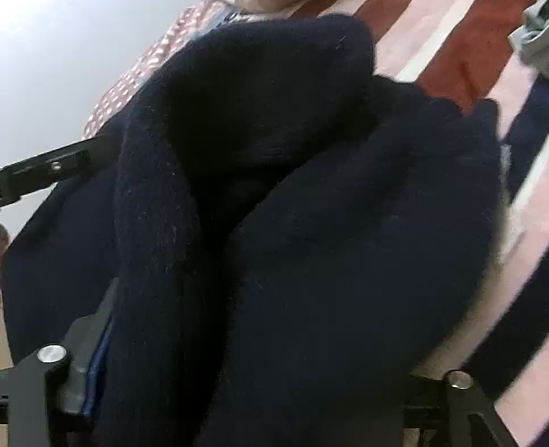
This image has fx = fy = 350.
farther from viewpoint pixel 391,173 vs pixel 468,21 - pixel 468,21
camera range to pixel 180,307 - 7.9cm
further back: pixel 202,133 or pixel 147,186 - pixel 202,133
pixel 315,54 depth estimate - 12.4cm
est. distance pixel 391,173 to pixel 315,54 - 5.3cm
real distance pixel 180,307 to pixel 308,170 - 6.9cm
